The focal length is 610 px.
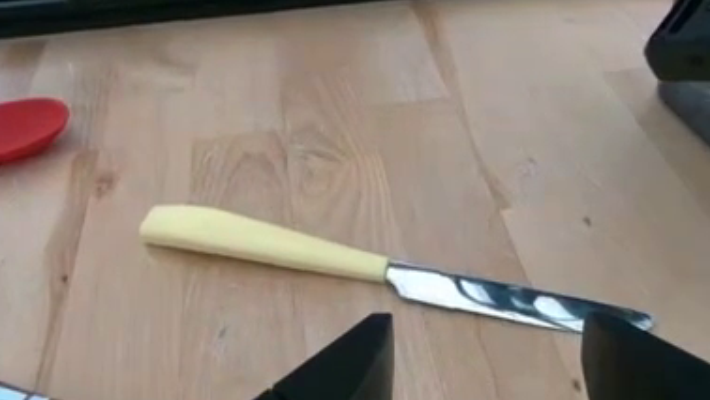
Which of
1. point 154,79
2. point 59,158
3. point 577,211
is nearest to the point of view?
point 577,211

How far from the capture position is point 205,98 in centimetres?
35.3

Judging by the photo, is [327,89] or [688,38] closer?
[688,38]

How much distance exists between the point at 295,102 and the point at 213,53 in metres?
0.076

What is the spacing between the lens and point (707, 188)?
0.900 feet

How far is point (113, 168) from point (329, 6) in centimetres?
18.7

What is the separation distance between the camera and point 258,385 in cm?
22.2

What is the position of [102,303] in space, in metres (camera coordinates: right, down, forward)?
(-0.100, 0.042, 0.255)

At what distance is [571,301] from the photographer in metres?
0.234

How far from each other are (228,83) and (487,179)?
16.3cm

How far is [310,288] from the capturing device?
0.252m

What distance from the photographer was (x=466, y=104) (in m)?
0.334

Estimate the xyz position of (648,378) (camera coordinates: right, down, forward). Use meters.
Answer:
(0.038, 0.023, 0.074)

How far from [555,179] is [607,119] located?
5.9 centimetres

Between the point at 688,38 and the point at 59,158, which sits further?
the point at 59,158

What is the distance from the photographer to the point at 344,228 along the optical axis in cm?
27.5

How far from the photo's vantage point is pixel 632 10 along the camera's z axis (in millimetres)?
399

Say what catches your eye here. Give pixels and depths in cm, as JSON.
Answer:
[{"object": "yellow-handled knife", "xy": [369, 267], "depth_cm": 25.1}]
